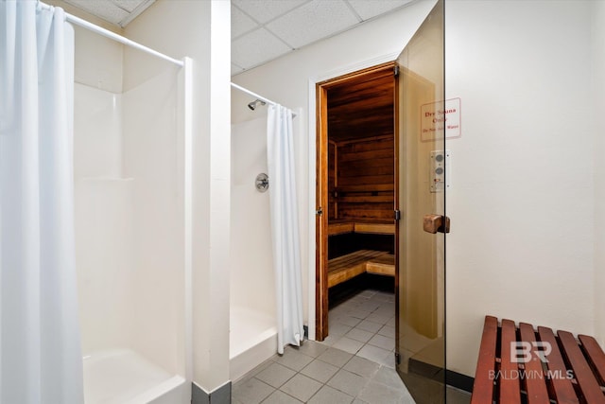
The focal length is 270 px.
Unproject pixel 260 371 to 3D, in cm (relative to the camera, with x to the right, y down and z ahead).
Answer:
(-29, 116, 186)

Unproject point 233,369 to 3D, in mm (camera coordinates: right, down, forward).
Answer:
(-445, 1087, 1769)

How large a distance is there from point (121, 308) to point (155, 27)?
1985mm

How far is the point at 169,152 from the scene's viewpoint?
166 centimetres

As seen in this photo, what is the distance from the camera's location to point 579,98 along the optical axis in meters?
1.37

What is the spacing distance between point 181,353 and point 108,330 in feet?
2.56

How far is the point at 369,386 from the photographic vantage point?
5.55 ft

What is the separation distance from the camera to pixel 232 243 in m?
2.67

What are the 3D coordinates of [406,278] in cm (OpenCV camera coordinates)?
(67, 49, 175)

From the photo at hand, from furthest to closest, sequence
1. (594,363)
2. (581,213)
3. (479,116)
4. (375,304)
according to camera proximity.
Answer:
(375,304), (479,116), (581,213), (594,363)

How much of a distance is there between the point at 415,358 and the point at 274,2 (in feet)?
7.90

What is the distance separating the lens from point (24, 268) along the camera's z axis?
3.40 feet

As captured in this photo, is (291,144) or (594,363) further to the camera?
(291,144)

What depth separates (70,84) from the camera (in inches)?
48.4

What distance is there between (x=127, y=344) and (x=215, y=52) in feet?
6.71

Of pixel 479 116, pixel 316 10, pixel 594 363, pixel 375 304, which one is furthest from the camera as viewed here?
pixel 375 304

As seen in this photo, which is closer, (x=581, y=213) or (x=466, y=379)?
(x=581, y=213)

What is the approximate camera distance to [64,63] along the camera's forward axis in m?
1.20

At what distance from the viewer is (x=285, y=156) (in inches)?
87.4

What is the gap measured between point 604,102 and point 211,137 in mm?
1866

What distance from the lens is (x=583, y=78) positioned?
4.45 ft

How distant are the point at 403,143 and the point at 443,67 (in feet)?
1.79

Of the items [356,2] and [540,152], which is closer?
[540,152]
